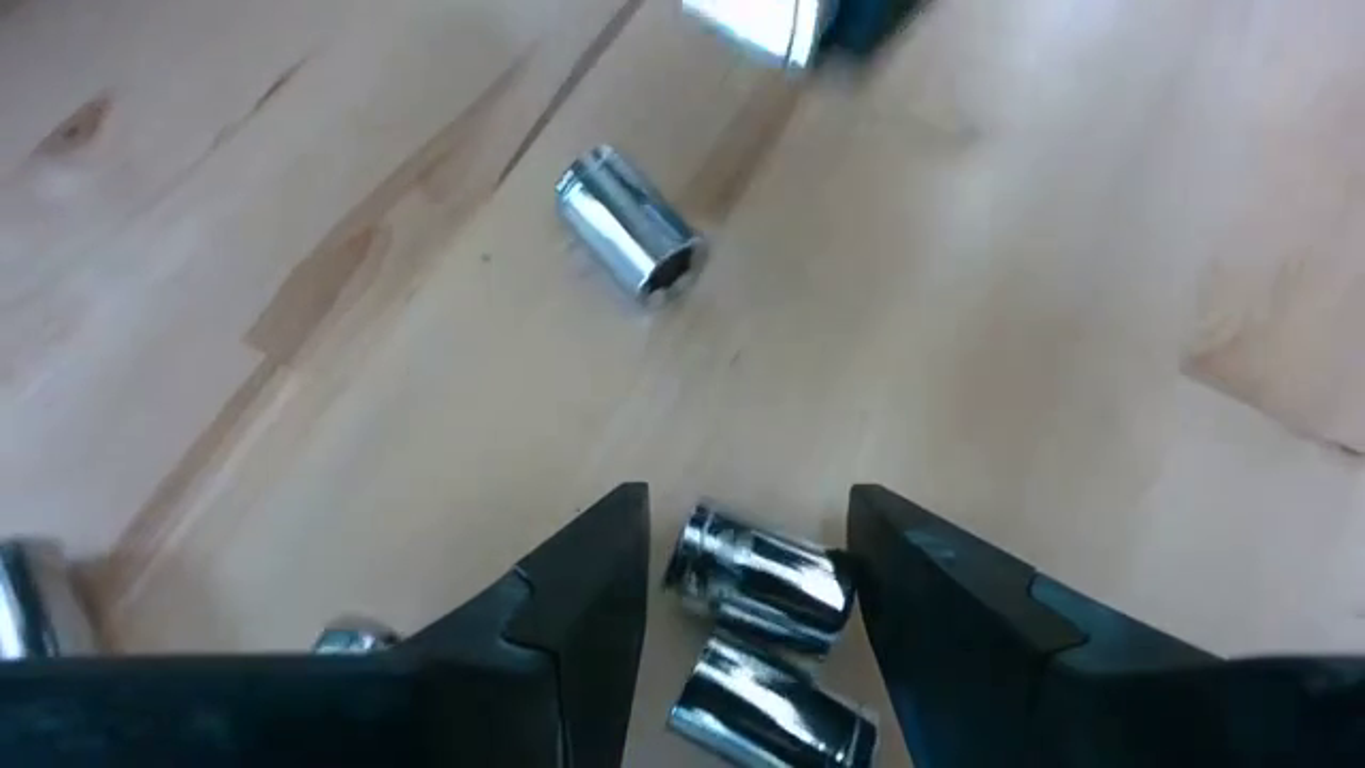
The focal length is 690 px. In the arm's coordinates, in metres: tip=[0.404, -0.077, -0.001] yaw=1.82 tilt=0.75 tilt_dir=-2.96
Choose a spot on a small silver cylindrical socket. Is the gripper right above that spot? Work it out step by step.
Small silver cylindrical socket: at (619, 214)
Where the gripper would land: (749, 516)
Error right in the image ≈ -0.023 m
Error up in the image ≈ 0.049 m
Image right, in the arm's axes = (cos(yaw), sin(yaw)) = (cos(1.82), sin(1.82)) = (-0.247, 0.969)
Image up, in the arm's axes = (-sin(yaw), cos(yaw)) = (-0.969, -0.247)
Move = error right * image right + error up * image up = -0.023 * (-0.247, 0.969) + 0.049 * (-0.969, -0.247) = (-0.042, -0.034) m
New position = tip + move = (0.404, -0.077) + (-0.042, -0.034) = (0.362, -0.111) m
Distance to move = sqrt((-0.042)^2 + (-0.034)^2) = 0.054 m
Lined up (within 0.02 m)? 0.054 >= 0.02, so no
